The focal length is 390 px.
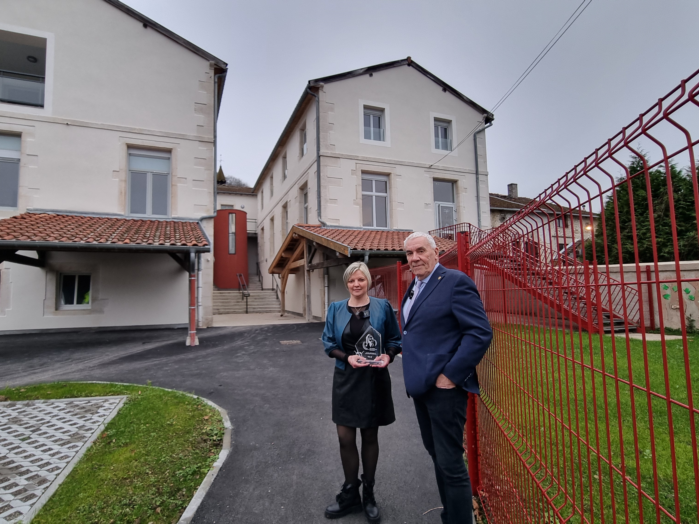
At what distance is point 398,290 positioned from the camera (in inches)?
334

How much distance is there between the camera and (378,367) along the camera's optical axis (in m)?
2.60

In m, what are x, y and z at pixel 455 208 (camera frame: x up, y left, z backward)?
(2.04, -3.98, -15.25)

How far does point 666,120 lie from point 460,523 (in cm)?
201

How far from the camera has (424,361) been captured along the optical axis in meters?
2.12

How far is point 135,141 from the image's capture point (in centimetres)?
1105

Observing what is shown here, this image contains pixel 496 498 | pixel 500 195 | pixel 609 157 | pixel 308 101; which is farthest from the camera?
pixel 500 195

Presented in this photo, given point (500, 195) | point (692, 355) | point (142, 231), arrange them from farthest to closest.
point (500, 195) → point (142, 231) → point (692, 355)

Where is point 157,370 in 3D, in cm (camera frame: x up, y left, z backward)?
(-187, 332, -637)

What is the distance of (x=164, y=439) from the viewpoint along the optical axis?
3.62m

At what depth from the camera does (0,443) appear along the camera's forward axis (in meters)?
3.41

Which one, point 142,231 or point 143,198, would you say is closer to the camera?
point 142,231

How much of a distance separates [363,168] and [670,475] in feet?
39.3

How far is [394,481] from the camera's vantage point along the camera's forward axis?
311 centimetres

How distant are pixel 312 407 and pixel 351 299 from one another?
2.46 meters

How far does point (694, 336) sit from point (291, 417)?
5977 mm

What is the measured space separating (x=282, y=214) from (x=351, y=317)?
16.2 metres

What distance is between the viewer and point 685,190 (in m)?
7.60

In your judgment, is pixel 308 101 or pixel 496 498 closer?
pixel 496 498

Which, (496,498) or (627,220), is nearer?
(496,498)

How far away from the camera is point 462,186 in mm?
15183

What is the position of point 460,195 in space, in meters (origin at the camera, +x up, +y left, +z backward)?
(2.52, -4.13, -15.14)

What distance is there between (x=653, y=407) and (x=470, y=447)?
3.23 m
